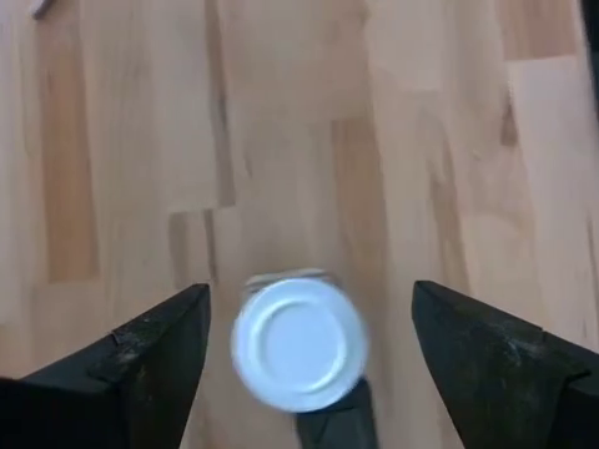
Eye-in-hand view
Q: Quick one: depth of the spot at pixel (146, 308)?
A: 23.7 cm.
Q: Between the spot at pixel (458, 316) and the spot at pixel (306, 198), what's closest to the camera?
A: The spot at pixel (458, 316).
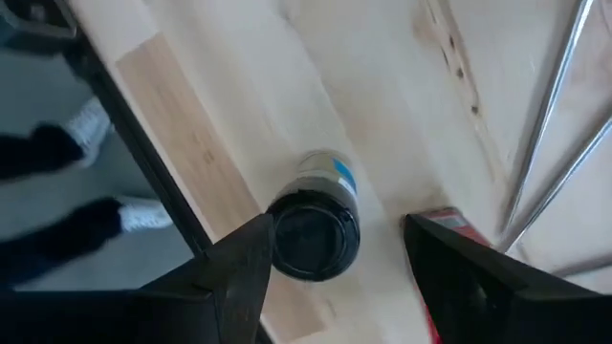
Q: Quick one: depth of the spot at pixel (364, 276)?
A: 25.5 cm.
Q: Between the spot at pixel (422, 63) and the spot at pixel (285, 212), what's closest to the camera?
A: The spot at pixel (285, 212).
